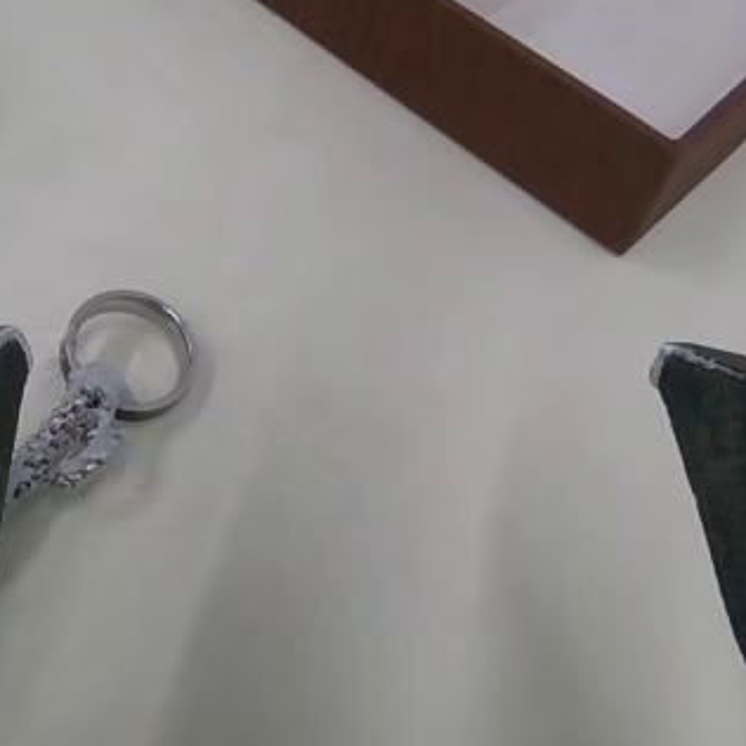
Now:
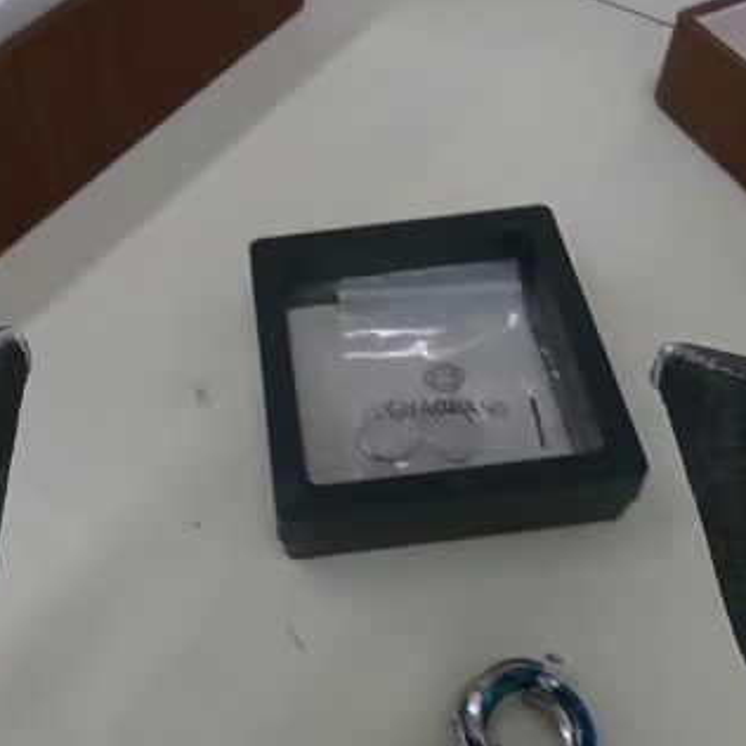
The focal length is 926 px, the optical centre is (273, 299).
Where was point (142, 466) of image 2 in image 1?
out of view
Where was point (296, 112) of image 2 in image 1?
out of view
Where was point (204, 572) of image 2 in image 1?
out of view
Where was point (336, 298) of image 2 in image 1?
out of view
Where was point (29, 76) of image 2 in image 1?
out of view
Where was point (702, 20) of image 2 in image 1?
out of view
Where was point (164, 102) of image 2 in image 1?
out of view
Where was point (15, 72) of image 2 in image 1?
out of view
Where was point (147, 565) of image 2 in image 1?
out of view
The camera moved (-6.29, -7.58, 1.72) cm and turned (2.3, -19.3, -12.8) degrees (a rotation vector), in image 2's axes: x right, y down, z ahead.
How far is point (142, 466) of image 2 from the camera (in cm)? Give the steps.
Match in image 1: out of view, so can't triangulate
Depth by eye ≈ 19.4 cm
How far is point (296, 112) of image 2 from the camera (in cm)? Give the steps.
Match in image 1: out of view, so can't triangulate
Depth by eye ≈ 26.2 cm
